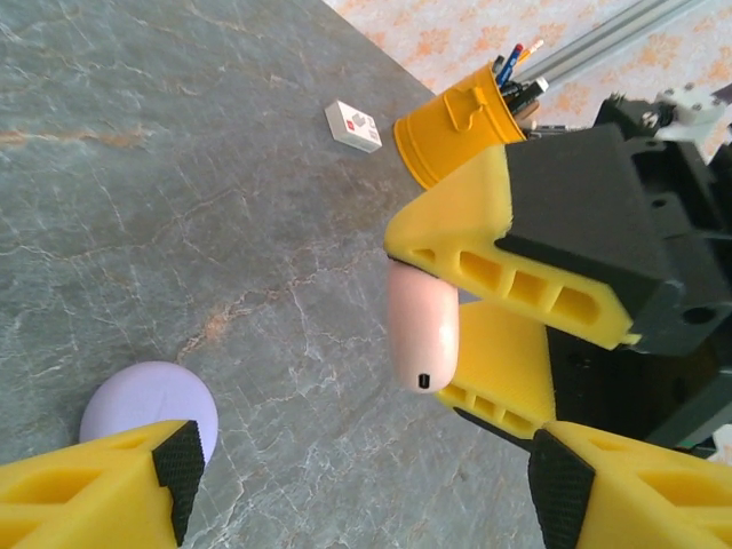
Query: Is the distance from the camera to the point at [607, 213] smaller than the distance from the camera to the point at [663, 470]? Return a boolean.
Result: False
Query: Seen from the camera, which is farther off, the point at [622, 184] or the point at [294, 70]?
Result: The point at [294, 70].
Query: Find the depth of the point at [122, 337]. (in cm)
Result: 18.1 cm.
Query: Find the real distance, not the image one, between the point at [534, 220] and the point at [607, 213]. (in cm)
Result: 1.6 cm.
